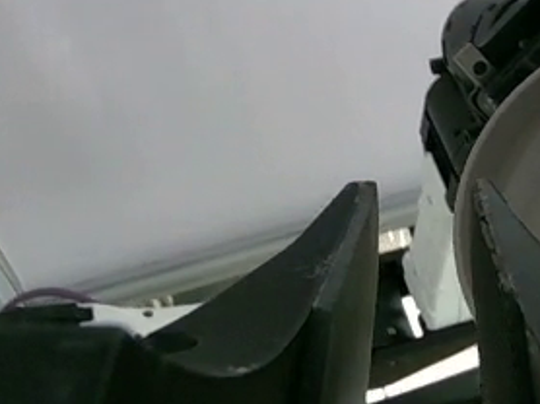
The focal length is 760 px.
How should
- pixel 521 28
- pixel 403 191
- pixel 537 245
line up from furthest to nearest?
pixel 403 191, pixel 521 28, pixel 537 245

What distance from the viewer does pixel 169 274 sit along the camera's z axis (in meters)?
0.959

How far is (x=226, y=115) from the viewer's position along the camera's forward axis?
0.828 metres

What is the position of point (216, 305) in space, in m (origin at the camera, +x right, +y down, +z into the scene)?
(-0.006, 0.011, 0.090)

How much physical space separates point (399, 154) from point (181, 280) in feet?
0.986

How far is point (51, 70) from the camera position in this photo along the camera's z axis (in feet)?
2.505

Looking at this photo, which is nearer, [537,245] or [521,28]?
[537,245]

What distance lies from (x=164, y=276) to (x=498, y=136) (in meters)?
0.772

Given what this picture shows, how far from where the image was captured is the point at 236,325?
82 mm

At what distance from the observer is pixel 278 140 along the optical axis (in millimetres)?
862

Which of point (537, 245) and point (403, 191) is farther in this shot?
point (403, 191)

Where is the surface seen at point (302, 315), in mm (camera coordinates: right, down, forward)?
(4, 12, 84)

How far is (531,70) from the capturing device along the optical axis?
276 mm

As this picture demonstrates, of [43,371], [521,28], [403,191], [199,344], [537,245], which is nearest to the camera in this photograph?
[43,371]

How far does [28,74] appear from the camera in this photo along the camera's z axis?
0.764m

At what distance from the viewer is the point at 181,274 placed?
958mm

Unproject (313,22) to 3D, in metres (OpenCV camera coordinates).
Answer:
(0.044, -0.183, 0.764)

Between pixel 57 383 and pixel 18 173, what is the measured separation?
84.3 centimetres

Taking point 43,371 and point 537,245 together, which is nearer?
point 43,371

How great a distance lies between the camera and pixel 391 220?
0.937 m

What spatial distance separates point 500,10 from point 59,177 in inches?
23.99

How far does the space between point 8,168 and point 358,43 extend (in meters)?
0.379

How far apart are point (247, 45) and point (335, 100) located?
0.399 ft
